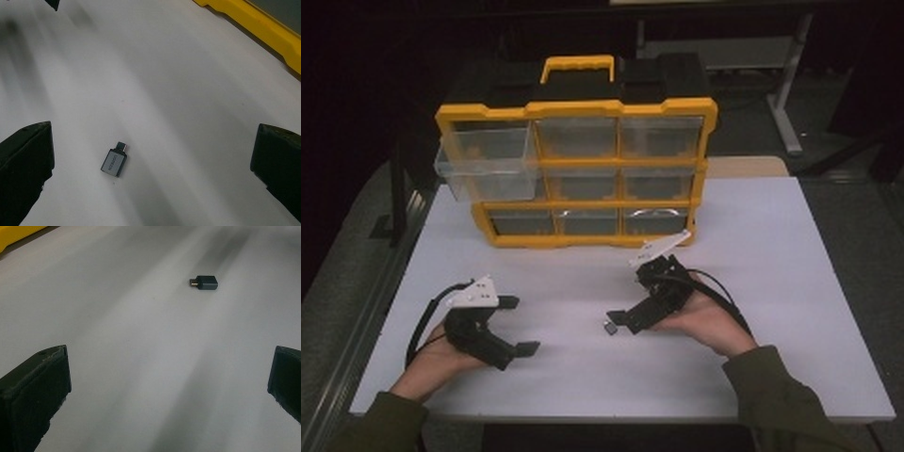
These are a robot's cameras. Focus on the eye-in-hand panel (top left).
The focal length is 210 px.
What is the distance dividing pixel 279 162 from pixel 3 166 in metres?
0.094

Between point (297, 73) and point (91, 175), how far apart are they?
0.677 feet

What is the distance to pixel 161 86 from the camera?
0.653 feet

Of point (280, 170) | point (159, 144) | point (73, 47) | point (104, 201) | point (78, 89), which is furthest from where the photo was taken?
point (73, 47)

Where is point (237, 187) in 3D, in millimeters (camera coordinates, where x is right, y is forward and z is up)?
(63, 154, -54)

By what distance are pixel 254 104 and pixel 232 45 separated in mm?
71

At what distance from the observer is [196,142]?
0.562 ft

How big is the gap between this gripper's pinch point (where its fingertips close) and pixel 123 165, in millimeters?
64

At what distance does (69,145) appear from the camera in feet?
0.562

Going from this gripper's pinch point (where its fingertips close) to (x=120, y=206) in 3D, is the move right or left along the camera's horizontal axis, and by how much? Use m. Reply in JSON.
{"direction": "left", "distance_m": 0.020}

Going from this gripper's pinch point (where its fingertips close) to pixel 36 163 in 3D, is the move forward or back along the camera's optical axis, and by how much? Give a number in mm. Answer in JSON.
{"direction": "back", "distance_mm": 43}

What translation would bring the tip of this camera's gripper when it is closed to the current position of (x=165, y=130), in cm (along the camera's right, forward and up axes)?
(1.5, 6.4, -0.8)

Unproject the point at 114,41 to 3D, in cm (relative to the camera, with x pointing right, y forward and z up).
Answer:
(-4.2, 23.0, 8.1)

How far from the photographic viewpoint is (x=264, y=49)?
218 mm

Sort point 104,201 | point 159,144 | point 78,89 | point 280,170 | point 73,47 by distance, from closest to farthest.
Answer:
point 280,170
point 104,201
point 159,144
point 78,89
point 73,47

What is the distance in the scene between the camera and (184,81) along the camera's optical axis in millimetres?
201

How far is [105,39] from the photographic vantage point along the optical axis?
0.231 meters

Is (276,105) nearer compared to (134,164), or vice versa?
(134,164)

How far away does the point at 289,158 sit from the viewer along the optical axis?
3.05 inches

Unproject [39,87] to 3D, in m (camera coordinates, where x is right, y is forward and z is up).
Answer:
(-0.114, 0.201, 0.027)

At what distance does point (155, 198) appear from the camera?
0.496 ft

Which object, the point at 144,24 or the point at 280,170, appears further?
the point at 144,24

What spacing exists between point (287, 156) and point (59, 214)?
147mm

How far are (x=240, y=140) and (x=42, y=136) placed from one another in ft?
0.490

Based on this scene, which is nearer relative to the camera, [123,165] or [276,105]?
[123,165]

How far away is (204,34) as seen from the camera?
0.230 metres

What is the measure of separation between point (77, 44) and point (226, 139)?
0.610 feet
